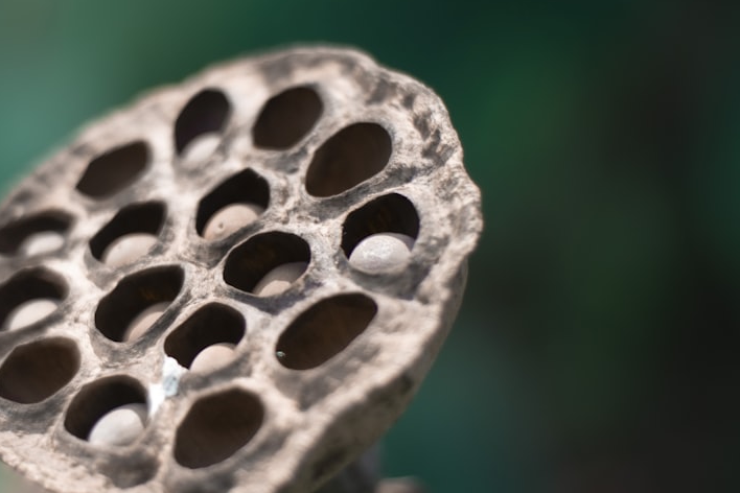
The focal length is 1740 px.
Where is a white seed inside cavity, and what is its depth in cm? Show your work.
Pixel: (382, 252)
Edge pixels: (348, 260), (413, 243)
Apparent size = sqrt((413 - 348)**2 + (260 - 243)**2) = 67 px
Physical size ~ 1.1 cm
Distance = focal length * physical size / apparent size = 1740 * 1.1 / 67 = 28.6 cm
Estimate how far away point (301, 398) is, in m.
0.270
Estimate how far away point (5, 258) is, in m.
0.333
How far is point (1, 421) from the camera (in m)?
0.293
